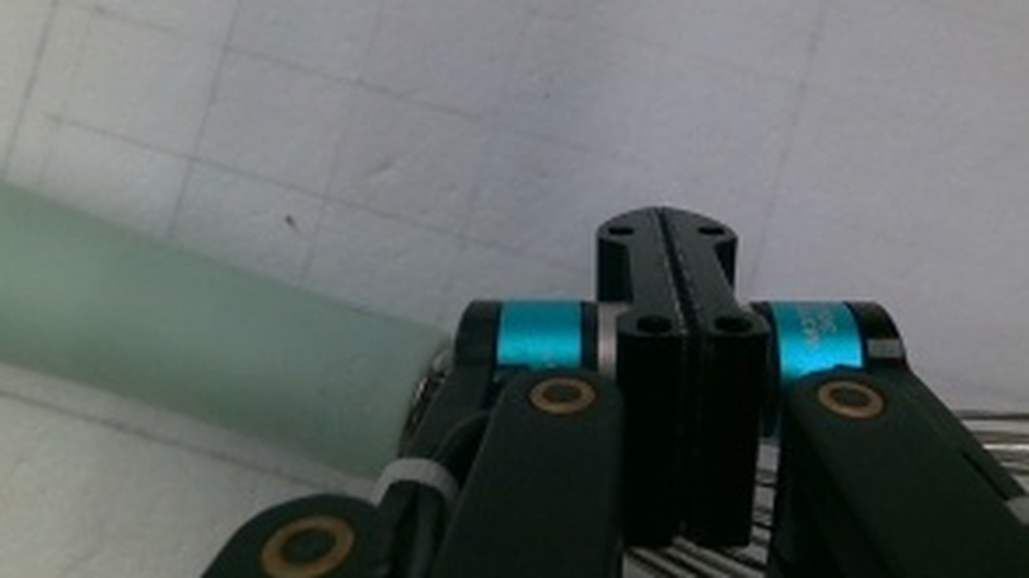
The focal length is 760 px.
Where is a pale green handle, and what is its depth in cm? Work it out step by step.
Location: (106, 299)
Edge pixels: (97, 386), (143, 239)
Apparent span = sqrt((143 - 97)**2 + (386 - 239)**2) = 154 px
Physical span ~ 2.4 cm
Depth = focal length * physical span / apparent span = 760 * 2.4 / 154 = 11.8 cm
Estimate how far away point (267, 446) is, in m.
0.120
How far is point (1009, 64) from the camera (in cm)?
12.3
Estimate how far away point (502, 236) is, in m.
0.122
